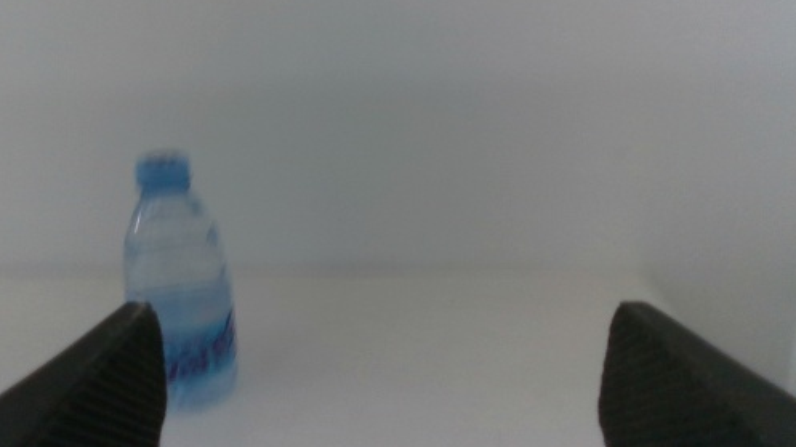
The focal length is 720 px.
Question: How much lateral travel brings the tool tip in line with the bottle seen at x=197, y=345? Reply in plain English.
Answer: Something like 9.6 cm left.

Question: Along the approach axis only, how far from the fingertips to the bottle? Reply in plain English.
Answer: Still 27.5 cm.

